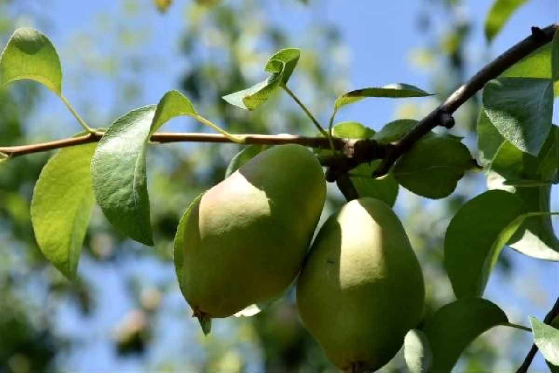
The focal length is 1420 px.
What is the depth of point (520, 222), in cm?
64.0
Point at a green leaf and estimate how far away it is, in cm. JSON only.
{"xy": [181, 258], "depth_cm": 62.7}
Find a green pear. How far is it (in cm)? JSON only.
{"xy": [250, 231], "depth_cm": 56.5}
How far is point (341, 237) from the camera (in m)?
0.583
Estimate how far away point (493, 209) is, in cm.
63.2
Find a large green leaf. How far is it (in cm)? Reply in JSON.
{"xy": [125, 174], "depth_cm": 58.4}
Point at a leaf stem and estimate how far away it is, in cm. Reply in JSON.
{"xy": [305, 111], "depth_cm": 65.8}
